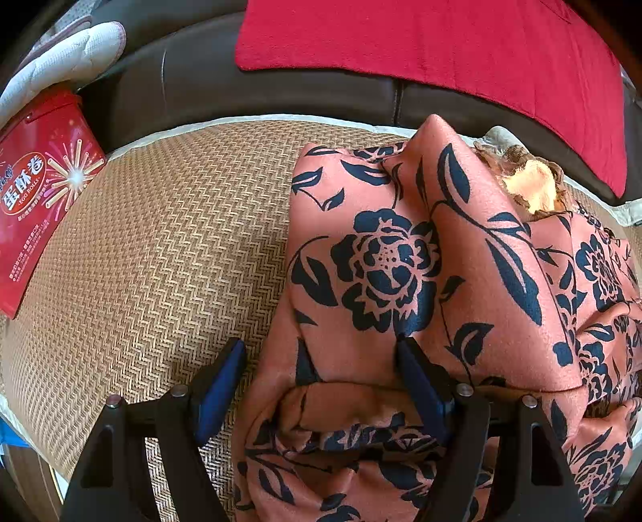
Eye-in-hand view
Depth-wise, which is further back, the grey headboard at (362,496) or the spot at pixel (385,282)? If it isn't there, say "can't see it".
can't see it
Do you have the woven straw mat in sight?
Yes.
